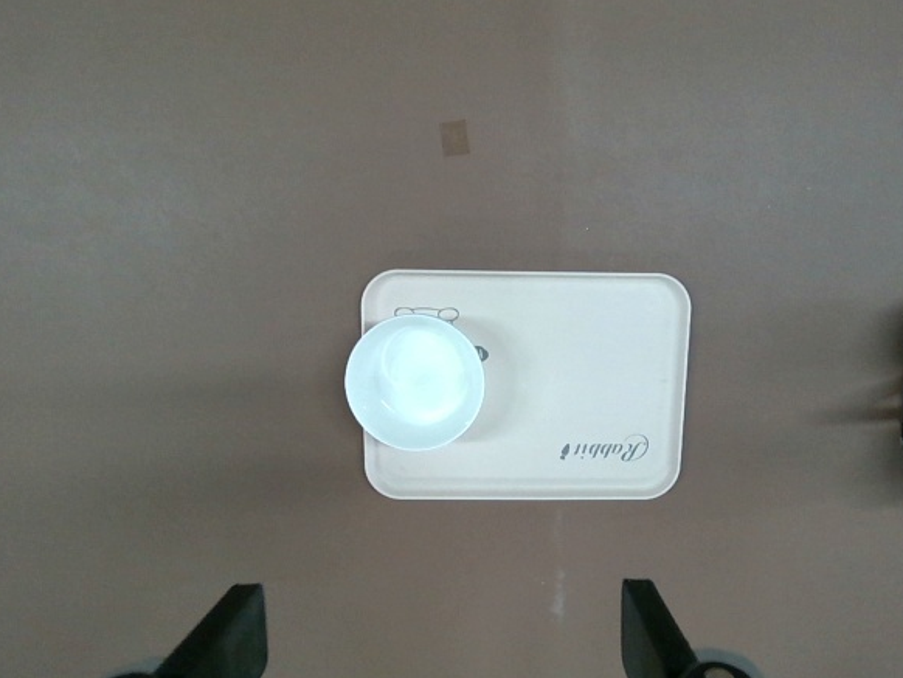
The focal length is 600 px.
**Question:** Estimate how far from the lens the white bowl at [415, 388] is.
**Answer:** About 55.3 cm from the camera.

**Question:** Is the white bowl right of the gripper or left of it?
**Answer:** Left, judging by the image.

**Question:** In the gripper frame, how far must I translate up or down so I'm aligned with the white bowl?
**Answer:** 0.7 cm up in the tool frame.

